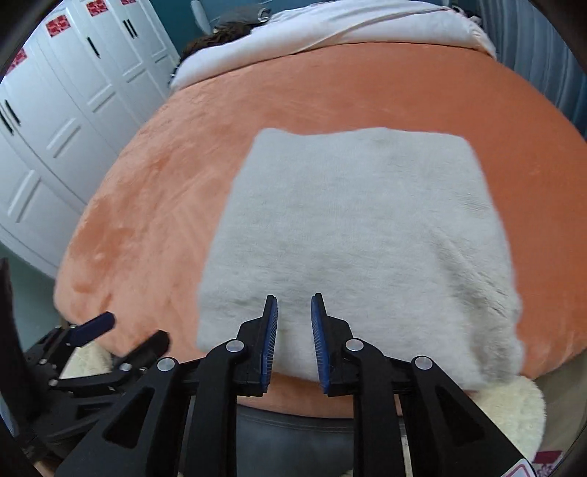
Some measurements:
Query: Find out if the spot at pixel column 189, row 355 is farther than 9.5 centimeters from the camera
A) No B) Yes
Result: B
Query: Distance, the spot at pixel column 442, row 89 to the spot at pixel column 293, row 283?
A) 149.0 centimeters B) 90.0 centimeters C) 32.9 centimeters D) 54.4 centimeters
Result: D
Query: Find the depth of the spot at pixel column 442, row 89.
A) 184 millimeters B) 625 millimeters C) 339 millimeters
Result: C
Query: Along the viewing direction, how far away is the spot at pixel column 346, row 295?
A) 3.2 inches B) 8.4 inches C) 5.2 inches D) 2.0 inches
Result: C
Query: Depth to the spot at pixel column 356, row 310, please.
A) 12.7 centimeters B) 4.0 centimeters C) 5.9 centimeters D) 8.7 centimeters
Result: A
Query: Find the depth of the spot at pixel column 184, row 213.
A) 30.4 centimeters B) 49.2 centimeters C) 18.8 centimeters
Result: A
